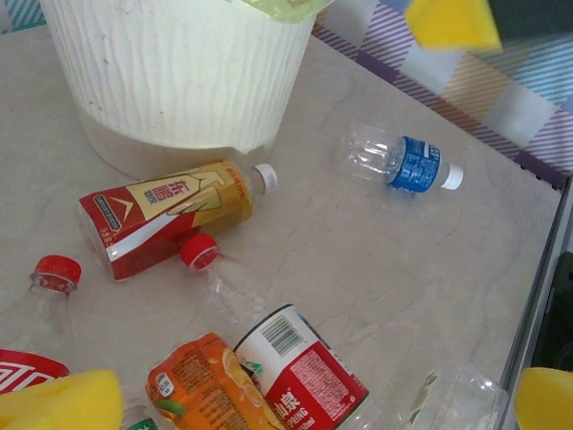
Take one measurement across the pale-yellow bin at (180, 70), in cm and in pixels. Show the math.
Physical size ≈ 20.6 cm
Edge pixels: (70, 90), (292, 90)
Size in the image = 292 - 70 = 222 px
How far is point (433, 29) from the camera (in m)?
0.165
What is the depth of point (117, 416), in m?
0.092
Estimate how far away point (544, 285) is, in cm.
48.3
